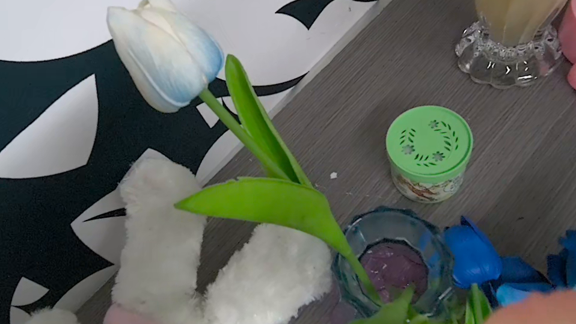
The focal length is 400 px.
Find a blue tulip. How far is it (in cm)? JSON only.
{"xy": [172, 57], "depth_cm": 15.2}
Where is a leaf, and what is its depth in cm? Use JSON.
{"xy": [252, 112], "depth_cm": 21.2}
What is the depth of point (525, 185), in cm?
34.6
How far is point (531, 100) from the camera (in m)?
0.383
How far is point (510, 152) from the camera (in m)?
0.364
